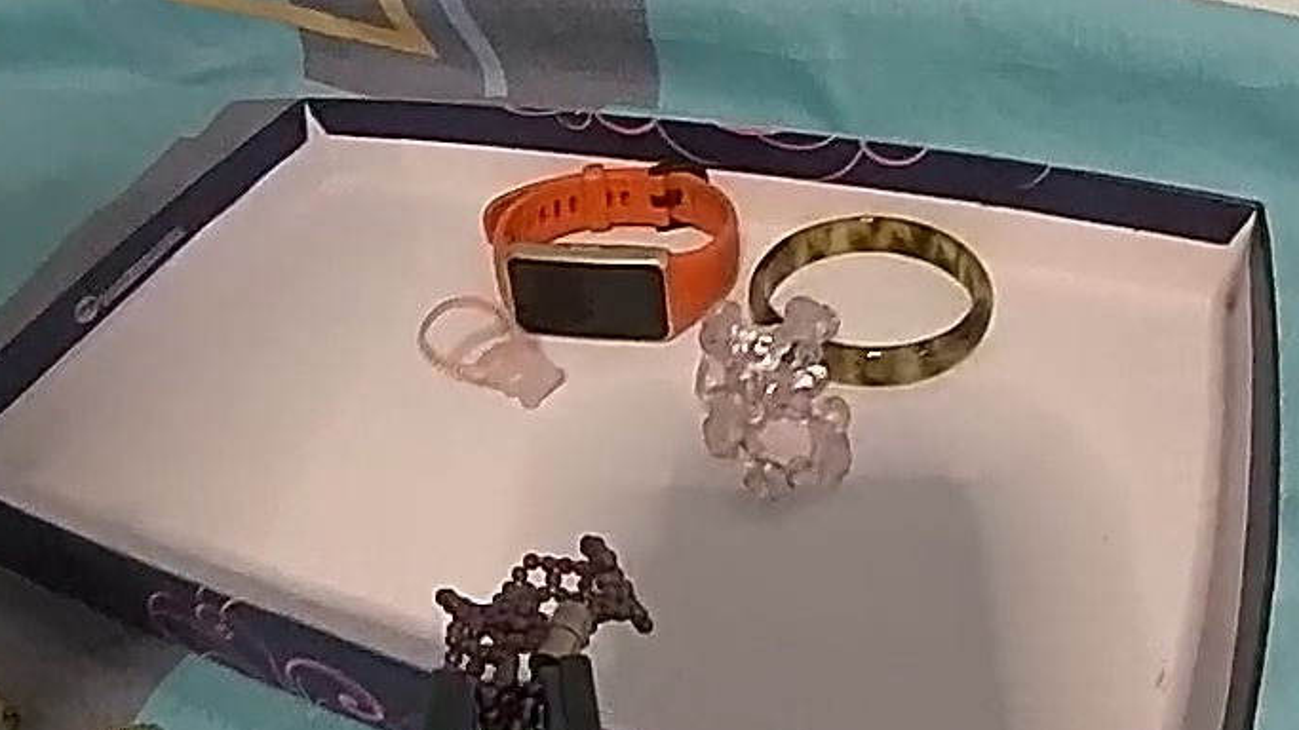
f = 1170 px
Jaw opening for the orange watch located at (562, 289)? 6.2 cm
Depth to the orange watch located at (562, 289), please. It's 29.0 cm away.
